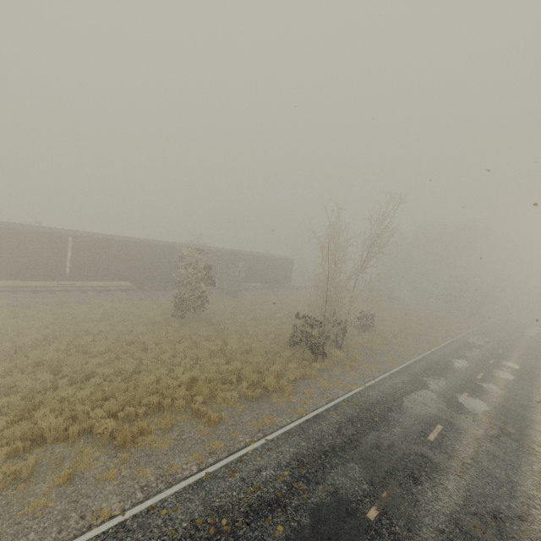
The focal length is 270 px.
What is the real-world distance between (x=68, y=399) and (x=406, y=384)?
16.1 metres

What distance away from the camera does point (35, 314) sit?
55.4ft

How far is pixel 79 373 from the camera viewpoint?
450 inches

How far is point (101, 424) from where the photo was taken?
8.64 m

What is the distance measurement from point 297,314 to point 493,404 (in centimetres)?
1144

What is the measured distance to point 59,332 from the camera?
14750 millimetres

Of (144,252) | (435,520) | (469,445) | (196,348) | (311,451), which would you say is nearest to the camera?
(435,520)

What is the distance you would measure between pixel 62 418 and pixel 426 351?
2404 centimetres

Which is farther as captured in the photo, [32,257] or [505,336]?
[505,336]

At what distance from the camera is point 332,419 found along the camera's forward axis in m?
10.9

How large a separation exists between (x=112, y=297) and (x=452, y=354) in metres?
28.6

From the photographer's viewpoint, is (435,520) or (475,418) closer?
(435,520)

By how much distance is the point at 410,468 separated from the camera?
879 cm

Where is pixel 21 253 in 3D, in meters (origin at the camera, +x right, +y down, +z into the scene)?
(-17.41, -1.21, 18.92)

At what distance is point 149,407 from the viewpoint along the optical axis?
34.0 feet

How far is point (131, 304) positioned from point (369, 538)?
21.5 metres

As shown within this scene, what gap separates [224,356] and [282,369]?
11.4 feet

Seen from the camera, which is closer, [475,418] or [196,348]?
[475,418]

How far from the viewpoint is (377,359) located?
1870cm

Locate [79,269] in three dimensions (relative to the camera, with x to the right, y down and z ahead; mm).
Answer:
(-15174, -100, 21438)

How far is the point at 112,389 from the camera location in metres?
10.8

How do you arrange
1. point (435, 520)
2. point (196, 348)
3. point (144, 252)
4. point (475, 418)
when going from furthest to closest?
point (144, 252), point (196, 348), point (475, 418), point (435, 520)
